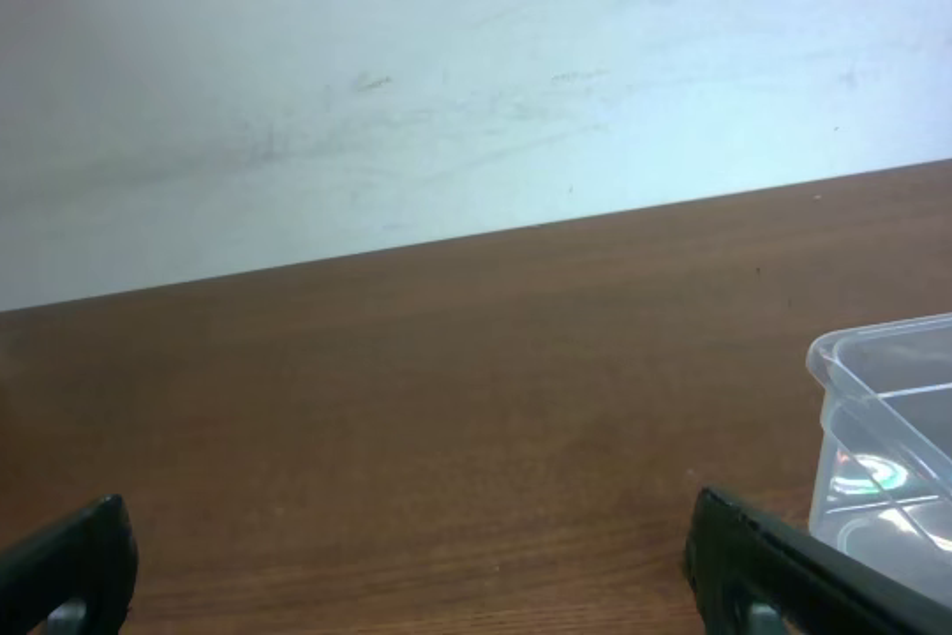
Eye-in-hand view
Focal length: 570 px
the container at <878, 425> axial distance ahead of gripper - 8.1 centimeters
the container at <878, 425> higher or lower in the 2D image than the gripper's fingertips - higher
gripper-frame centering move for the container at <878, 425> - right by 15.3 centimeters, down by 4.1 centimeters
